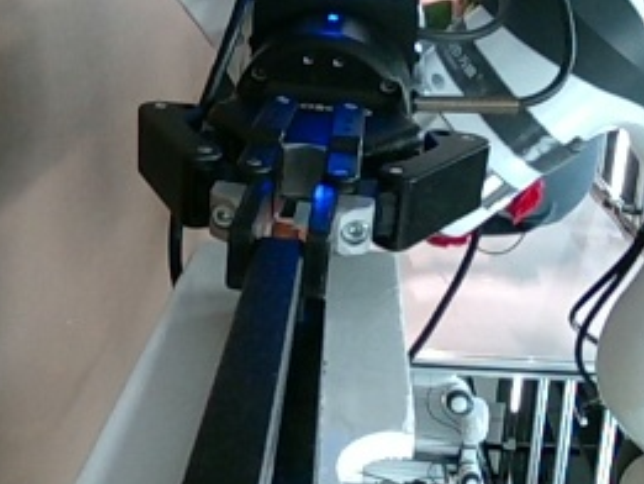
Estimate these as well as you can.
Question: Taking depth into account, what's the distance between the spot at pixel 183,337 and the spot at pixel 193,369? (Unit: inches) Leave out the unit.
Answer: 0.6

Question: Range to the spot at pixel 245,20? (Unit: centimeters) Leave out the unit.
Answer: 36.1

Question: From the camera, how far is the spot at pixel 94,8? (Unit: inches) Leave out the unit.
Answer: 25.2

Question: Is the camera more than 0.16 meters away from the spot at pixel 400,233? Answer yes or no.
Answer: Yes.

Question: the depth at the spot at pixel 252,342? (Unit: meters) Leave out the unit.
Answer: 0.204

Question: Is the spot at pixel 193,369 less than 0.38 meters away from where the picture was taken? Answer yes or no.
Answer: Yes.

